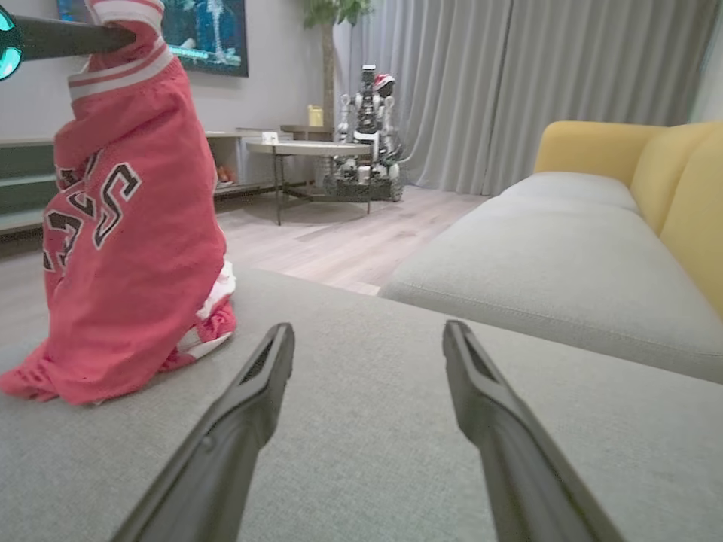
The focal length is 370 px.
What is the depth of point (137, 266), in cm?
29.0
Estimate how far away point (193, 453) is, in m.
0.067
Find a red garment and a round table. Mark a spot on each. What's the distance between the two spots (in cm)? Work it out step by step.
Red garment: at (135, 248), depth ≈ 28.7 cm
Round table: at (302, 147), depth ≈ 210.2 cm
Gap in the image plane ≈ 84.5 cm
Depth gap = 210.2 - 28.7 = 181.5 cm
Straight-line distance = sqrt(gap in the image plane^2 + depth gap^2) = sqrt(84.5^2 + 181.5^2) = 200.2 cm
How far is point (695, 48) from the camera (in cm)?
255.0
